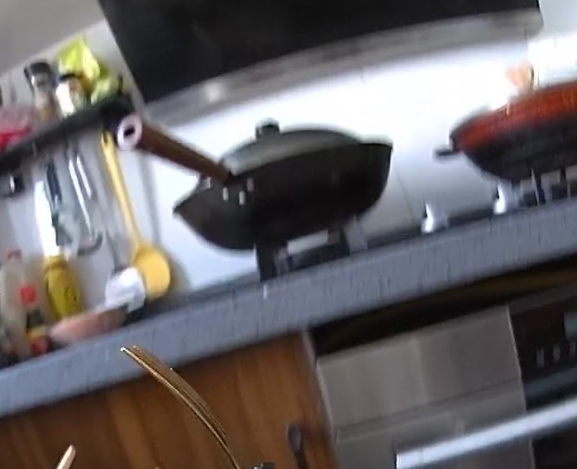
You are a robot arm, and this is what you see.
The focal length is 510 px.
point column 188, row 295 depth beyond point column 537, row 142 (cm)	36.7
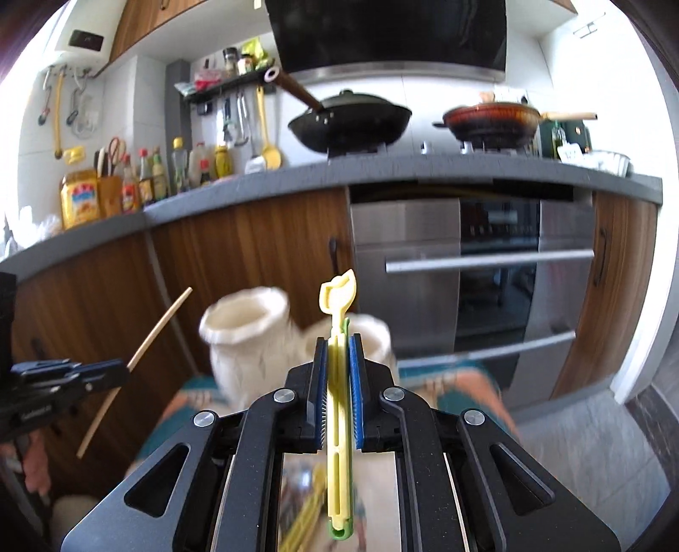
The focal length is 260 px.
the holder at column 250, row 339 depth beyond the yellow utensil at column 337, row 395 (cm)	8.4
